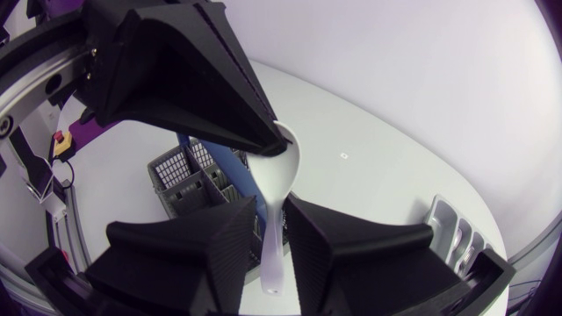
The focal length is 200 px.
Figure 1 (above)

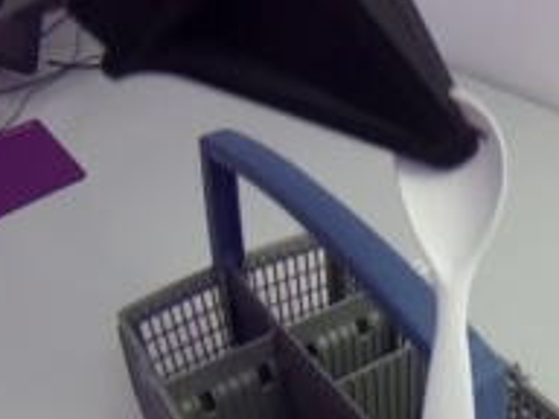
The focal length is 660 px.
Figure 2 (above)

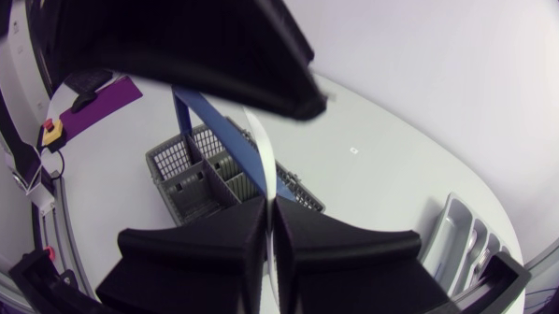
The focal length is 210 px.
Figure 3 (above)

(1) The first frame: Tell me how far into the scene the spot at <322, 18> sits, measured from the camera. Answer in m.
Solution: It's about 0.580 m away.
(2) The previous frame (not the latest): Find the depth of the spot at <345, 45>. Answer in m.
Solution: It's about 0.138 m away.
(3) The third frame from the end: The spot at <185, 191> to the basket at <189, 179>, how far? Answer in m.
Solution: About 0.021 m.
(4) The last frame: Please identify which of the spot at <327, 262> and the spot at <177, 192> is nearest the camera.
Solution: The spot at <327, 262> is nearer.
